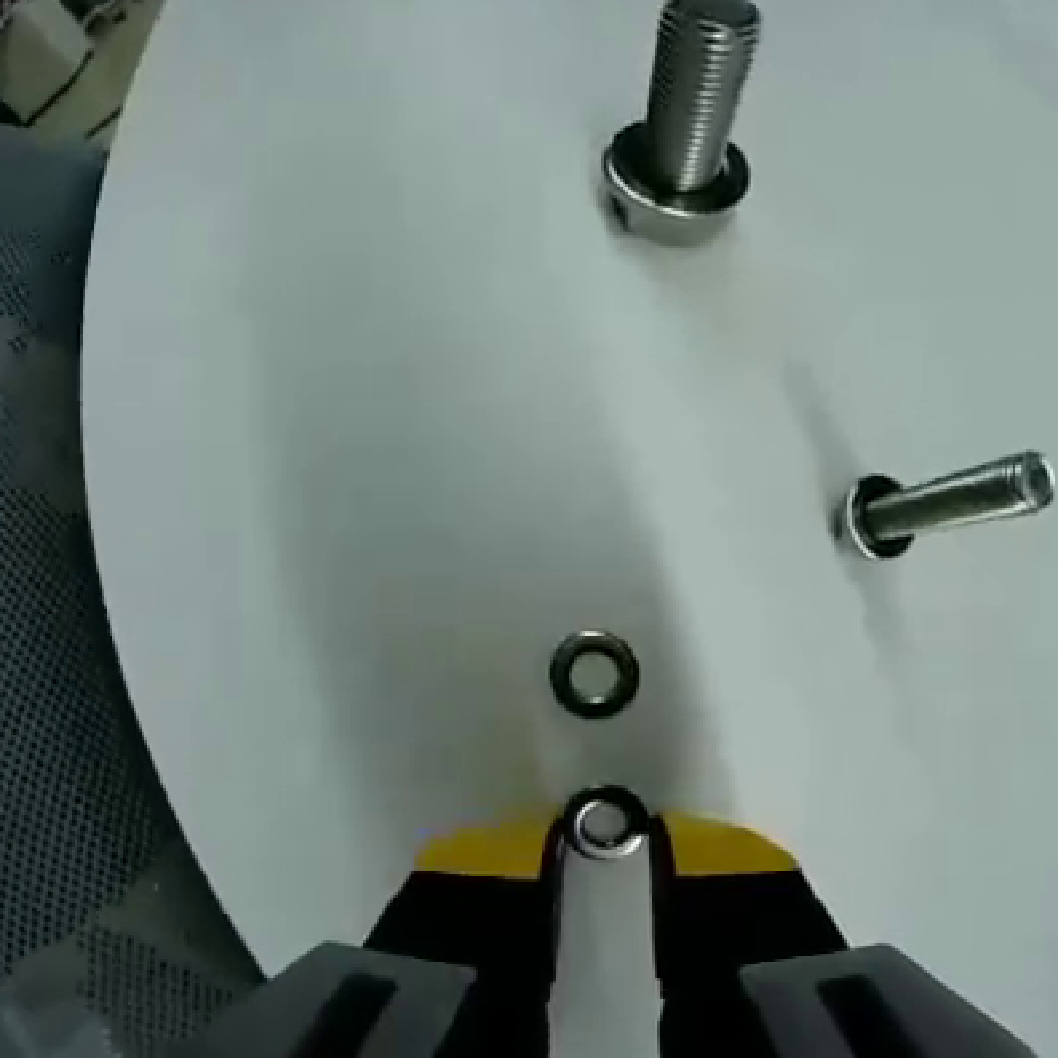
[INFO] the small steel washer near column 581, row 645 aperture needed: 0.019 m
